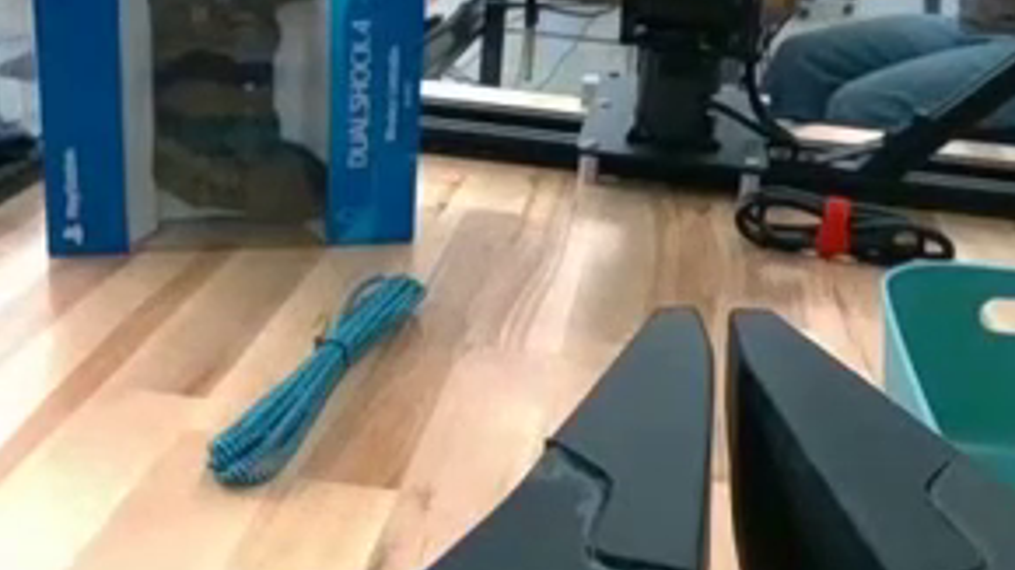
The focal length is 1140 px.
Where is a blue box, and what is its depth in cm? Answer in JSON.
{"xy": [225, 15], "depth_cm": 55.0}
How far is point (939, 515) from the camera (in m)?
0.067
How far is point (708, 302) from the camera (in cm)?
57.4
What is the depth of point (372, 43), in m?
0.565
